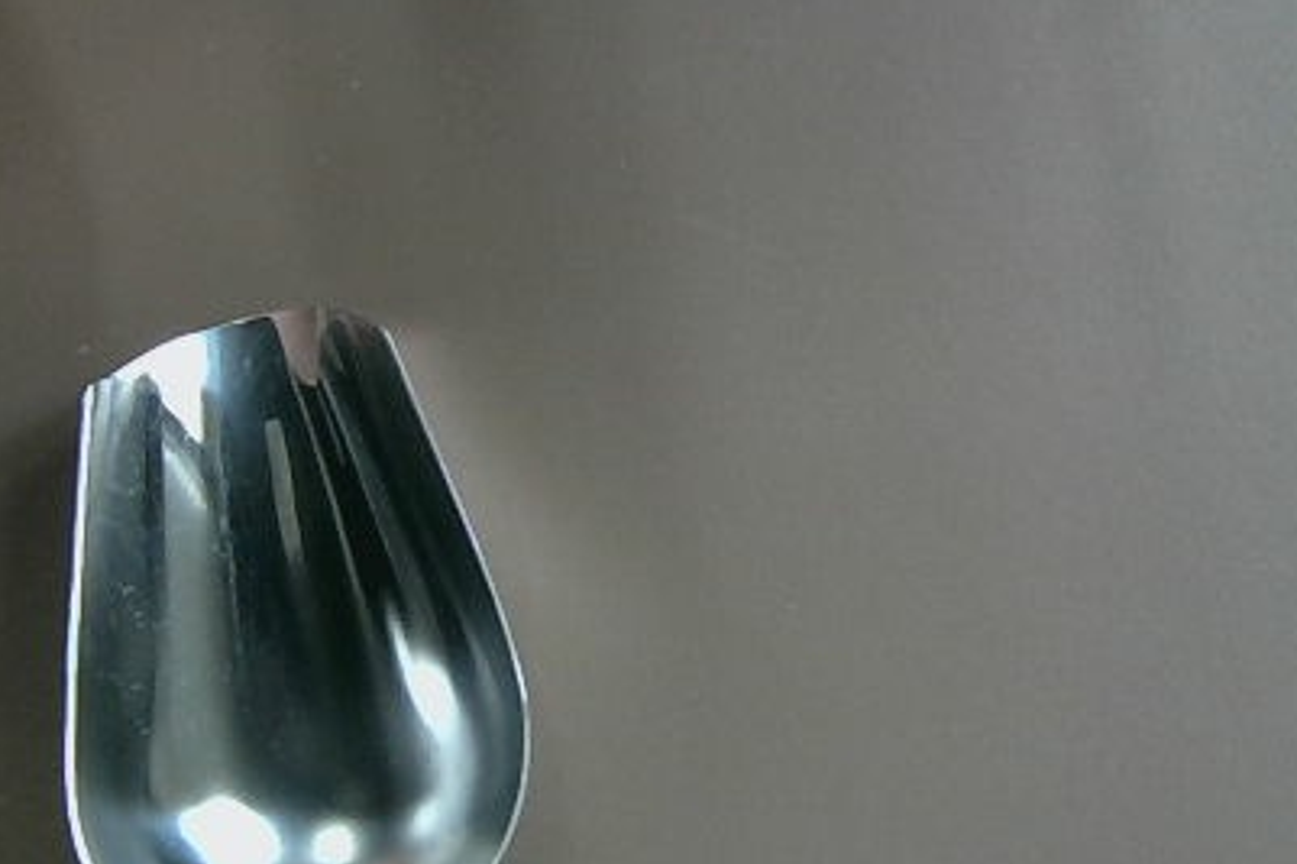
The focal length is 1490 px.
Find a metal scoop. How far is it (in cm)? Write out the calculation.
Position in the image: (292, 668)
Opposite edges: (69, 742), (525, 742)
Apparent size = 525 - 69 = 456 px
Physical size ~ 9.7 cm
Depth = focal length * physical size / apparent size = 1490 * 9.7 / 456 = 31.7 cm
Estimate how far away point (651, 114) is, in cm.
35.5
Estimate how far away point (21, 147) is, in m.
0.354
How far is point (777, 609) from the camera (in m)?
0.351
